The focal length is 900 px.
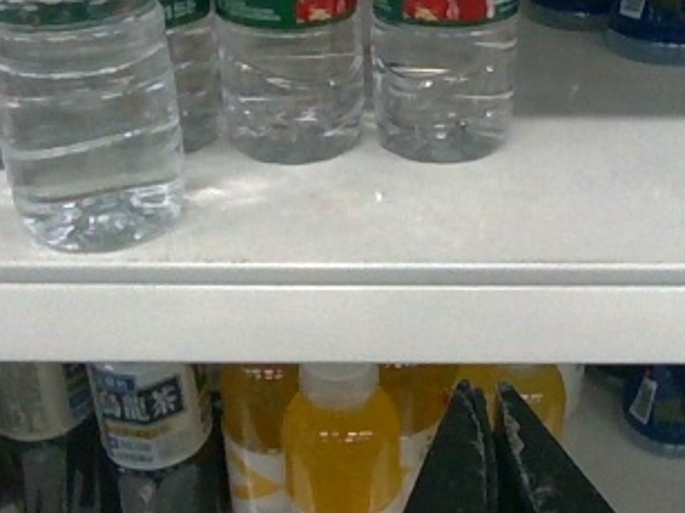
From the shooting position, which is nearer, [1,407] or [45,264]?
[45,264]

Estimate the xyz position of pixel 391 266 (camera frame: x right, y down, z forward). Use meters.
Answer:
(0.018, 0.004, 0.320)

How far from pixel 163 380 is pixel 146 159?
19.5 cm

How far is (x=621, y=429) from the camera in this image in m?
0.666

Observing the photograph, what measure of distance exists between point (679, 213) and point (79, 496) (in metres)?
0.405

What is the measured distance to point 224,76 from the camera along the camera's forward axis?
0.386m

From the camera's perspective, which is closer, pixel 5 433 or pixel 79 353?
pixel 79 353

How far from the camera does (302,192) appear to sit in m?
0.370

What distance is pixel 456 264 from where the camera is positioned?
319 millimetres

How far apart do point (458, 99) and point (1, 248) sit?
7.49 inches

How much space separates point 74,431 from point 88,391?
2.5cm

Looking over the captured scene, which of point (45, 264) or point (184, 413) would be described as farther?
point (184, 413)

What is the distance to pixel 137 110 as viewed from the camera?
31.1cm

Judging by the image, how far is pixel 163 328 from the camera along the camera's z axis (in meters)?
0.324

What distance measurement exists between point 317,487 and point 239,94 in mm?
209

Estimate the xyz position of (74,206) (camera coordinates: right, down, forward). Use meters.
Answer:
(-0.095, -0.018, 0.323)

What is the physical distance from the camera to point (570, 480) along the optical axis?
82 mm

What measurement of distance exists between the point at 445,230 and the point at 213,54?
13.1 centimetres

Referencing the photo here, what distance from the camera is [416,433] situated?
51.5 centimetres

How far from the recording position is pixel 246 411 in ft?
1.688

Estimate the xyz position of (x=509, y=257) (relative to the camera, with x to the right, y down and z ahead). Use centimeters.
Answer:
(6.1, 0.1, 32.2)
